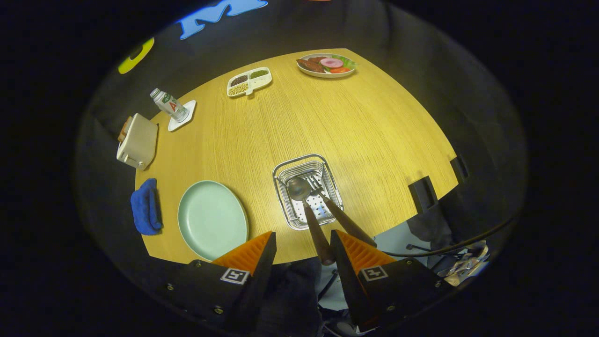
<question>From the camera's viewpoint, is the surface at <281, 77> closer in than the plate seen at <211, 220>?</question>
<answer>no</answer>
<question>From the camera's viewpoint, is the surface at <362, 190> closer in than the surface at <183, 114>?</question>
<answer>yes</answer>
<question>From the camera's viewpoint, is the surface at <316, 93> closer in than the surface at <392, 178>?</question>
<answer>no</answer>
<question>Tell me the distance from the camera to the surface at <295, 195>.</question>
<answer>roughly 26.7 centimetres</answer>
<question>How far does the surface at <251, 210> lie from the point of view of this shot?</question>
<answer>roughly 28.5 centimetres</answer>
<question>Let me check the distance from the plate seen at <211, 220> to the surface at <362, 190>.</question>
<answer>roughly 33.0 centimetres</answer>
<question>How long would a straight line from the surface at <295, 195> to the surface at <316, 93> be?</question>
<answer>roughly 31.8 centimetres</answer>
